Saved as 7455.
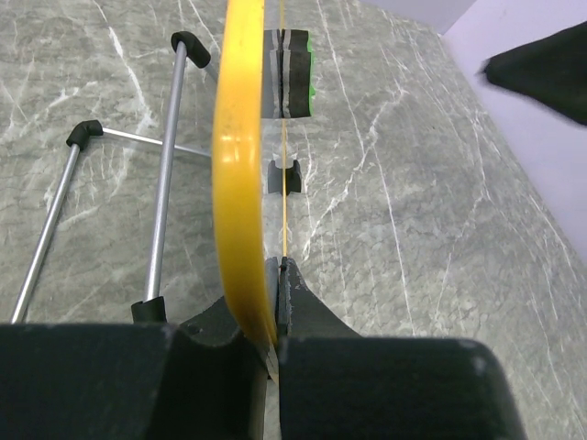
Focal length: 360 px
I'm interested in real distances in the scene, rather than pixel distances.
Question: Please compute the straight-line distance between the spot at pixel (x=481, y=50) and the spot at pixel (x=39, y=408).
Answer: around 87.0 centimeters

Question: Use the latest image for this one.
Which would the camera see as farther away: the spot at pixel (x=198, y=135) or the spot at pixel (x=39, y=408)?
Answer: the spot at pixel (x=198, y=135)

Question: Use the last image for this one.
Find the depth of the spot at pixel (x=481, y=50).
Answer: around 71.2 centimeters

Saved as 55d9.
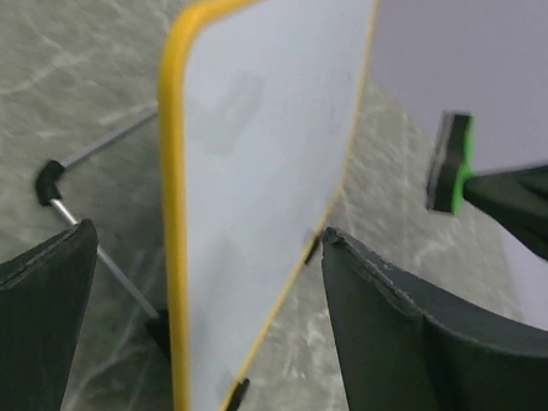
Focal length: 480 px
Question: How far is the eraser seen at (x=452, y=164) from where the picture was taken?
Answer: around 31.4 centimeters

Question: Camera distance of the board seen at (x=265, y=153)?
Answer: around 21.1 centimeters

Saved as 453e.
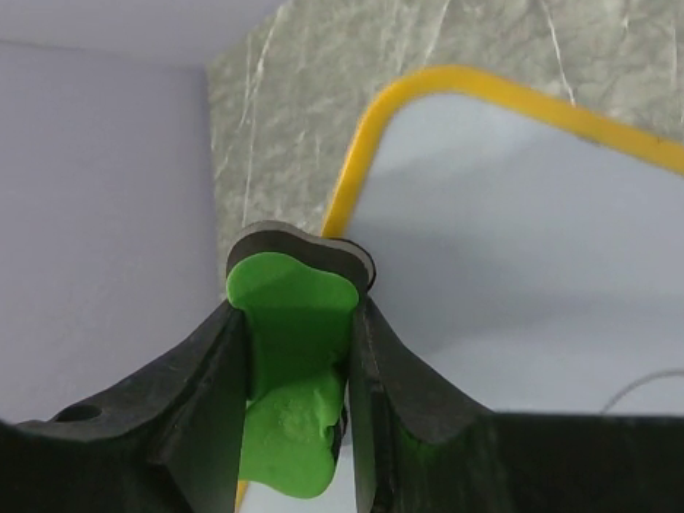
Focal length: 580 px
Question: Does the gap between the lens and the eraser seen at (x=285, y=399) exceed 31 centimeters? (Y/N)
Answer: N

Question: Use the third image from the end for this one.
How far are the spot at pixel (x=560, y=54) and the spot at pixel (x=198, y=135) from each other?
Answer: around 25.0 centimeters

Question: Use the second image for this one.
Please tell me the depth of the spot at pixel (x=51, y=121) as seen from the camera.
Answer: around 26.6 centimeters

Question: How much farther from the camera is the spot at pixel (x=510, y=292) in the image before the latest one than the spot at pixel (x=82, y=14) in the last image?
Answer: 34.3 centimeters

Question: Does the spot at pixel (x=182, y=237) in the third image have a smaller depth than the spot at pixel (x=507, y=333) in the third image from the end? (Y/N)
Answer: N

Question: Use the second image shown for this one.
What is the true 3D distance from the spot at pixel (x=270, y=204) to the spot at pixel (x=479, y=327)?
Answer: around 16.7 centimeters

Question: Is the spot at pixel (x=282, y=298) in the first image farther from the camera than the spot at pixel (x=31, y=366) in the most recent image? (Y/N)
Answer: N

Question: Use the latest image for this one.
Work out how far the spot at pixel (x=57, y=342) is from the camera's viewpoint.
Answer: around 59.4 centimeters

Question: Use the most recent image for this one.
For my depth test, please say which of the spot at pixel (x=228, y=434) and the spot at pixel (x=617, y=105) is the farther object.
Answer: the spot at pixel (x=617, y=105)

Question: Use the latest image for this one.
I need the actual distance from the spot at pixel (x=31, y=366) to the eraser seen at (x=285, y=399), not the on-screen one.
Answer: around 54.0 centimeters

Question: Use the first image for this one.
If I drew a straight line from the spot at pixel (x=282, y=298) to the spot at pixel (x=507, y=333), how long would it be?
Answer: around 39.5 centimeters

